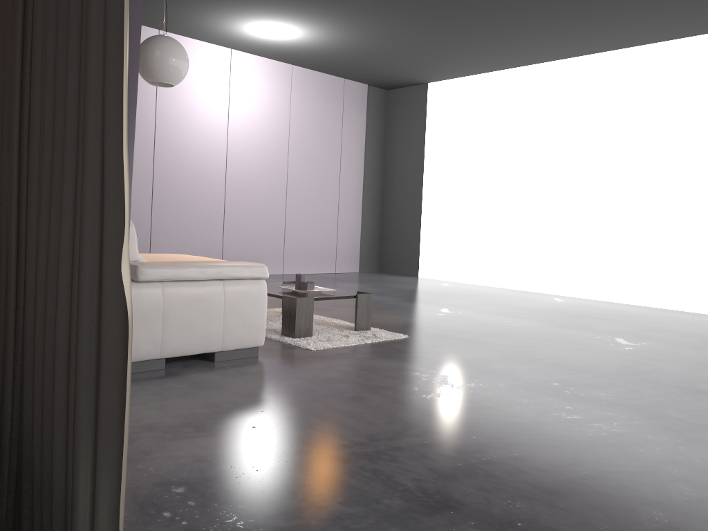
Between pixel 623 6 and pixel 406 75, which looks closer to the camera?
pixel 623 6

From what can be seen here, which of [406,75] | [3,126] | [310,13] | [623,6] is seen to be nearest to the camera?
[3,126]

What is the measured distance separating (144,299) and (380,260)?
7276mm

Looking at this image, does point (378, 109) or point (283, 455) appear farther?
point (378, 109)

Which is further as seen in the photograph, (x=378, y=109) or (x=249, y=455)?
(x=378, y=109)

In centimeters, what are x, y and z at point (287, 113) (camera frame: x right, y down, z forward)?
(-95, -174, 870)

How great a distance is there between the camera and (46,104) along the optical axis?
1.21m

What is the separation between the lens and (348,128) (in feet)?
31.2

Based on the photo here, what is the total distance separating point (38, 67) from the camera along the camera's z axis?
1301mm

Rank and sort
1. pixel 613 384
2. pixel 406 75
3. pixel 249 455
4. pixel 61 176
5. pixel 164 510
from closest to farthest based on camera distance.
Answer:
pixel 61 176 < pixel 164 510 < pixel 249 455 < pixel 613 384 < pixel 406 75

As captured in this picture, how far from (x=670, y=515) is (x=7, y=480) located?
1.75 meters

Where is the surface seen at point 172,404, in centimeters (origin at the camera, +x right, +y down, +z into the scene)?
(-76, 70, 255)

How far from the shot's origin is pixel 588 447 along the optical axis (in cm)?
227

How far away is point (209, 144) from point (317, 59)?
1.90m

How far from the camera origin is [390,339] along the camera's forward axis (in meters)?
4.19

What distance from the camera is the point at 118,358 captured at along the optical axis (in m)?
0.96

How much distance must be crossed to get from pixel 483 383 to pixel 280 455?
56.1 inches

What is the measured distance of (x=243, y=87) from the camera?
820 centimetres

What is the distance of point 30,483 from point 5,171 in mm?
738

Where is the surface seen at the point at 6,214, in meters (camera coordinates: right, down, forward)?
(-0.84, -0.05, 1.48)

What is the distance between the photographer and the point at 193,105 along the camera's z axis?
304 inches

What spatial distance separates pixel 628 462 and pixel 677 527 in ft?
1.55

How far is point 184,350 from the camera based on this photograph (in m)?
3.16
